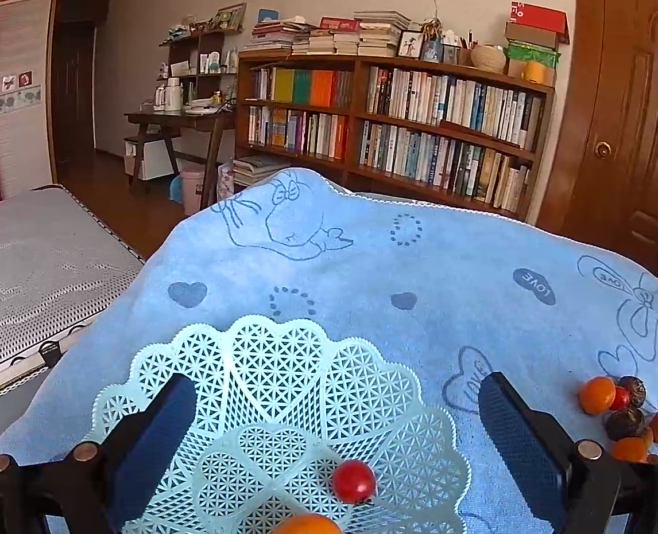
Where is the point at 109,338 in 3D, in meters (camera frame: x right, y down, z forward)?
(-0.176, 0.056, 0.239)

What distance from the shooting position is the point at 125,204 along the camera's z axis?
99.42 inches

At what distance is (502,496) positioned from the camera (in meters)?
0.192

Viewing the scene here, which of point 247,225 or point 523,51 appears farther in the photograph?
point 523,51

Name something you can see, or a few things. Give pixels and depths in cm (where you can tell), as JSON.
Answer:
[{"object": "red tomato", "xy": [353, 480], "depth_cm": 18.4}, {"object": "blue patterned cloth", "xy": [453, 270], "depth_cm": 44.9}, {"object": "bed", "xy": [4, 270]}, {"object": "wooden door", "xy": [649, 91]}, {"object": "pale green lattice basket", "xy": [373, 395], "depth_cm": 24.1}, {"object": "bookshelf", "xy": [395, 125], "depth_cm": 145.3}]

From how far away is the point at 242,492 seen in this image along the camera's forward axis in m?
0.184

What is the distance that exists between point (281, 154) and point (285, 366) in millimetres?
1752

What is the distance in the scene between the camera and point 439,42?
1.185 metres

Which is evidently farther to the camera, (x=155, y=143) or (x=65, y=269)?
(x=155, y=143)

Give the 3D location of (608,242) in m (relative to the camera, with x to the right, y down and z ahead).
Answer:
(1.189, -0.117, 1.161)

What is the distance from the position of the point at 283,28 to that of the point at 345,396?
1.837 metres

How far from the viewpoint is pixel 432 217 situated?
1.783ft

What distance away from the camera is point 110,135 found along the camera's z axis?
12.679 feet

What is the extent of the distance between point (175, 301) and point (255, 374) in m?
0.093

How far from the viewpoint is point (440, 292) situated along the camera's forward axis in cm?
40.4

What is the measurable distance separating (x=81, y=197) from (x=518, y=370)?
3488 millimetres

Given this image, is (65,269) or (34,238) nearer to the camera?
(65,269)

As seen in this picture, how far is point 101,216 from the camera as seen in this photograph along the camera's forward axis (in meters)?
2.295
